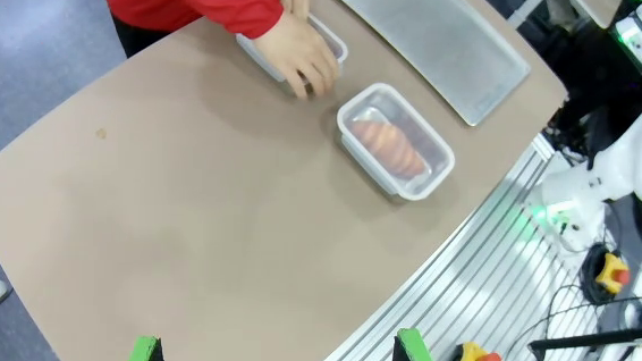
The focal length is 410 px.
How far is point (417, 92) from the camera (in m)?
0.73
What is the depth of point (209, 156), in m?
0.63
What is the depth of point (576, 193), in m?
0.76
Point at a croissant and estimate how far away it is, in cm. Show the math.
Position in the image: (386, 141)
Edge pixels: (366, 120), (417, 175)
Size in pixels = √((417 - 366)² + (175 - 120)²) = 75 px
True size ≈ 12.7 cm
Depth = focal length × true size / size in pixels = 410 × 12.7 / 75 = 69.4 cm
